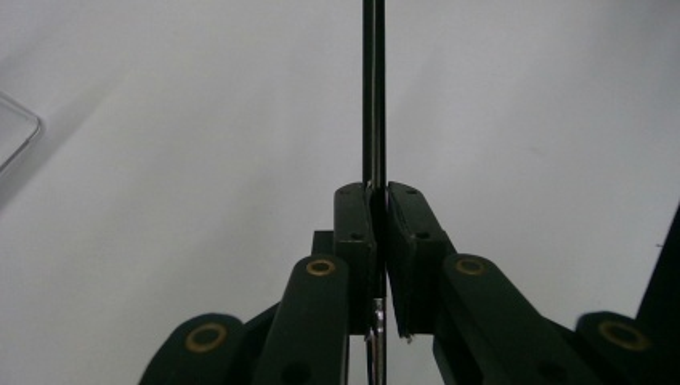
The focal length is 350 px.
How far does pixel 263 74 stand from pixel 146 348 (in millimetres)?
149

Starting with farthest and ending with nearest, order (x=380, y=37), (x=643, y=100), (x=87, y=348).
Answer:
(x=643, y=100) → (x=87, y=348) → (x=380, y=37)

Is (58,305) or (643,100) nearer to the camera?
(58,305)

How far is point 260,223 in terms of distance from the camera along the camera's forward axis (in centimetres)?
17.2

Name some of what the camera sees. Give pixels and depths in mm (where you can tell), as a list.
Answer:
- clear container (13,133)
- stick (372,89): 93 mm

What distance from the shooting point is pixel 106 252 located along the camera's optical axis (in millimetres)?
168

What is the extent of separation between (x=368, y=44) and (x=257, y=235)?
4.27 inches

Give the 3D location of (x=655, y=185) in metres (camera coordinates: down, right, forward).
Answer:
(-0.004, 0.159, 0.175)

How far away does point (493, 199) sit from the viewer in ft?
0.570

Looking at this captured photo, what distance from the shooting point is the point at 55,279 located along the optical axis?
0.165 m

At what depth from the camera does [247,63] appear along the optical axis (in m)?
0.198

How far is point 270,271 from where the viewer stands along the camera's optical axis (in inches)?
6.49

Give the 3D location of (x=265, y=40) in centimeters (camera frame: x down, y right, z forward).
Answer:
(-8.8, -4.4, 20.2)

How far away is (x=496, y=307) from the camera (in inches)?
2.23

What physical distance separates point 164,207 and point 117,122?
5.8 centimetres

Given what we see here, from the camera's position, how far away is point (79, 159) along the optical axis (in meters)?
0.183

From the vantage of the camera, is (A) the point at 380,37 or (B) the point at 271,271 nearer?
(A) the point at 380,37
